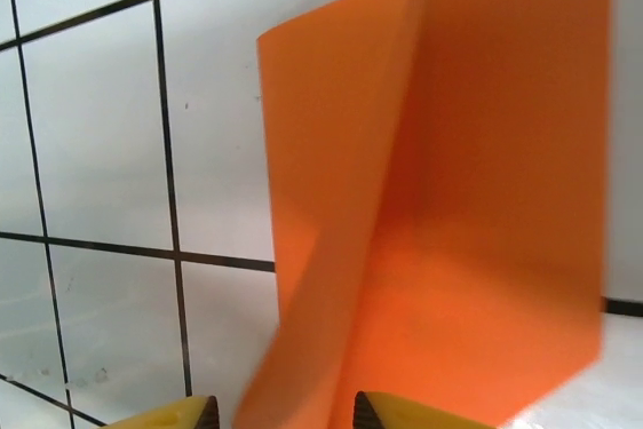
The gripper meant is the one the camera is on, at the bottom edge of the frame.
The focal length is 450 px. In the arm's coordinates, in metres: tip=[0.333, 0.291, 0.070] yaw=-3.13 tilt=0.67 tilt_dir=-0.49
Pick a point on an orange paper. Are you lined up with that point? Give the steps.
Orange paper: at (435, 119)
Spot straight below the gripper: (391, 335)
Error right in the picture ≈ 0.013 m
Error up in the picture ≈ 0.064 m
Picture right, in the arm's axes = (cos(yaw), sin(yaw)) = (cos(-3.13), sin(-3.13)) = (-1.000, -0.012)
Picture up, in the arm's axes = (-sin(yaw), cos(yaw)) = (0.012, -1.000)
Move = error right × picture right + error up × picture up = 0.013 × (-1.000, -0.012) + 0.064 × (0.012, -1.000) = (-0.012, -0.064) m
Goal = tip + move = (0.333, 0.291) + (-0.012, -0.064) = (0.321, 0.227) m
Distance to move = √((-0.012)² + (-0.064)²) = 0.065 m
Lined up (within 0.02 m)? 0.065 ≥ 0.02, so no
